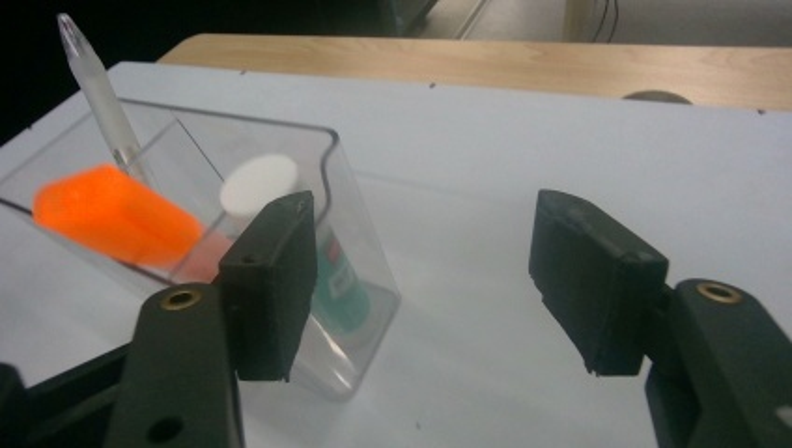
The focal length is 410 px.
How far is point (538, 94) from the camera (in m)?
0.281
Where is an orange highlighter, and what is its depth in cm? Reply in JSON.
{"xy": [98, 208], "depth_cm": 10.8}
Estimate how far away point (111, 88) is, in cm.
17.2
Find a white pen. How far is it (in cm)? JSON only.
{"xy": [86, 66], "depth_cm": 16.6}
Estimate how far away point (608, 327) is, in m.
0.077
